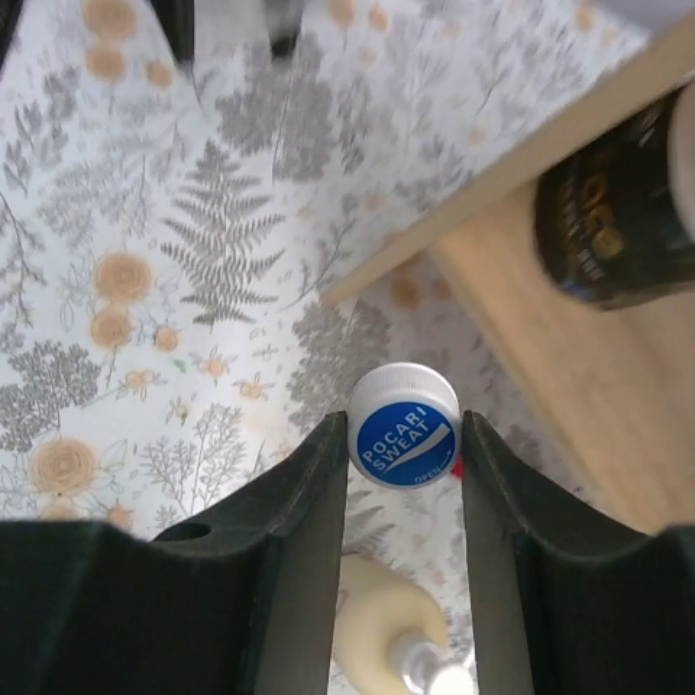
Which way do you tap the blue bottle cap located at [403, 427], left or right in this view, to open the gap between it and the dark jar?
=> Left
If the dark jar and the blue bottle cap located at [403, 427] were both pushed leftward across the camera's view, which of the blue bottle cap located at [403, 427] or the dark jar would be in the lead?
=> The blue bottle cap
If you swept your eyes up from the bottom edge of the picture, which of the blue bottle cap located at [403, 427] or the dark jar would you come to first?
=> The blue bottle cap
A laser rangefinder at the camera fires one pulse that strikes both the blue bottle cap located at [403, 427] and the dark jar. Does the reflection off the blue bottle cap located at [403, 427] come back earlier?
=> Yes
